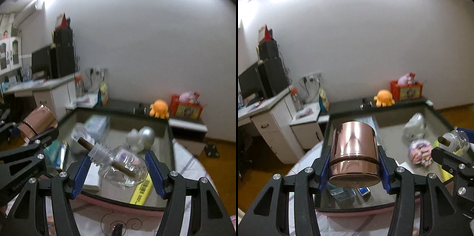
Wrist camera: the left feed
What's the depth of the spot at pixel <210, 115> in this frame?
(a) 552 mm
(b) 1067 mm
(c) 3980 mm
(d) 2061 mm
b
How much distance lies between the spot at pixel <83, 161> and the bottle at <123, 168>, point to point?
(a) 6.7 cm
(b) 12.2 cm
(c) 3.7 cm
c
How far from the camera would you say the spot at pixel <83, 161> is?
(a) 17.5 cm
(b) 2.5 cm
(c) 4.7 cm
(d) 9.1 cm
d
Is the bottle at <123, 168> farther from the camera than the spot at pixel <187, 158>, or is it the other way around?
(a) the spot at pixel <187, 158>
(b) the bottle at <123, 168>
a
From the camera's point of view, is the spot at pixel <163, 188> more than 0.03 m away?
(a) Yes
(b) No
a
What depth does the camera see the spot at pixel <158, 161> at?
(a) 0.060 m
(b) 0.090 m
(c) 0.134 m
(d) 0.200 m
b
